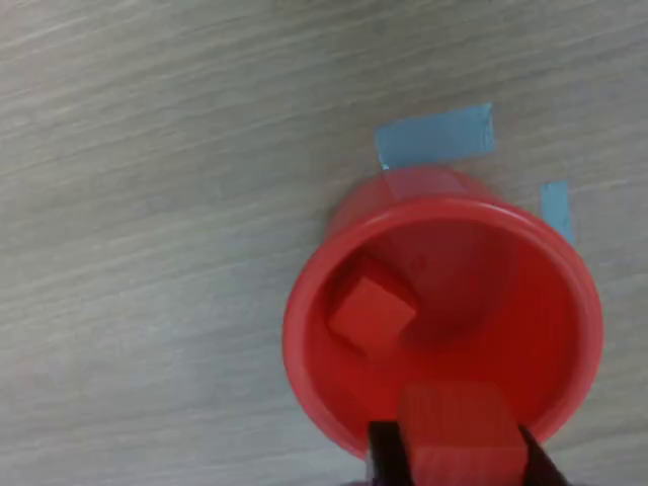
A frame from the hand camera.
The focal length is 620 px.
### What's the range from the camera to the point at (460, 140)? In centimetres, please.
23.6 centimetres.

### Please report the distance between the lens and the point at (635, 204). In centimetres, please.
24.2 centimetres.

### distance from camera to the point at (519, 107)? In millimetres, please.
231 millimetres.

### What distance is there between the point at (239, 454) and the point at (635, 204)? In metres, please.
0.204 metres.

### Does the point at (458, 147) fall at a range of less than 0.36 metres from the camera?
Yes.

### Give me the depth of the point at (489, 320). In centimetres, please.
25.2 centimetres.

